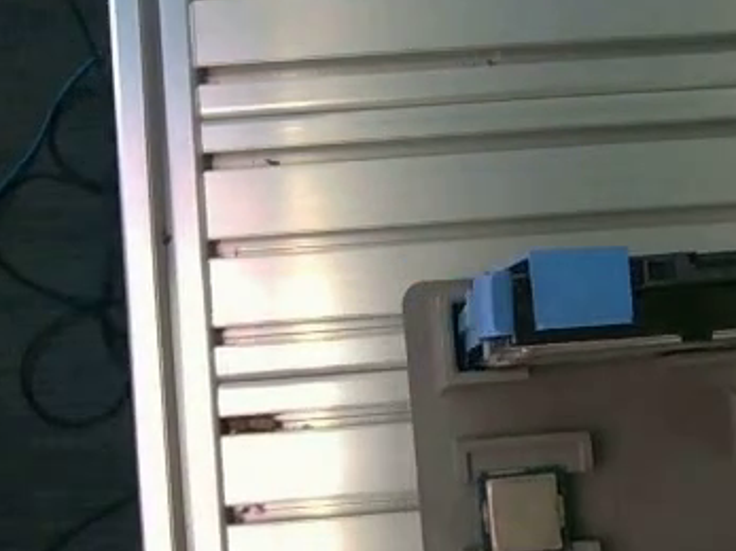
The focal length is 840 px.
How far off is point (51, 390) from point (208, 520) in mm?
947

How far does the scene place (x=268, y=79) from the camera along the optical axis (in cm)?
40.1

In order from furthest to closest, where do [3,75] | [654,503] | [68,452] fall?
[3,75] → [68,452] → [654,503]

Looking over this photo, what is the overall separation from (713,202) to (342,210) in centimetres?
17.0

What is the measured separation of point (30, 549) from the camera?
3.964 feet

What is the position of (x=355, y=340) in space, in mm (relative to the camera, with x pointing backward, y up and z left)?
(-380, -30, 5)

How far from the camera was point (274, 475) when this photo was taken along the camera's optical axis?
0.37 meters

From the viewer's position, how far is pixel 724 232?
0.38 meters

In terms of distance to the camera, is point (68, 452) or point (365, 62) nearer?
point (365, 62)

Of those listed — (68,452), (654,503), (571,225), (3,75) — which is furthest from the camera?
(3,75)

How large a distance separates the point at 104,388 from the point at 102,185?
0.30 metres

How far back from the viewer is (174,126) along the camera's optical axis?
1.308 feet

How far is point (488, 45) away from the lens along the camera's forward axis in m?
0.40

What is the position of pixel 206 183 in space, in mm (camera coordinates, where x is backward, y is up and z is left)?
(-395, 41, 72)

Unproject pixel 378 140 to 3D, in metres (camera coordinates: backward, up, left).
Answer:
(-0.394, 0.061, -0.006)

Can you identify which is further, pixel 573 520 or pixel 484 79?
pixel 484 79

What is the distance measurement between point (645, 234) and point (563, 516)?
0.438 ft

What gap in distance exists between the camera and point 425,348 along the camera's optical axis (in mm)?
369

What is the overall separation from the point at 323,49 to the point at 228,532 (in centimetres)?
22.4

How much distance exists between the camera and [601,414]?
359 mm

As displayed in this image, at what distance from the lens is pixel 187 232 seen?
15.41 inches

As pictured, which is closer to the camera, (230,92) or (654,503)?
(654,503)

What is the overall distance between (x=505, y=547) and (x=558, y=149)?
0.592ft
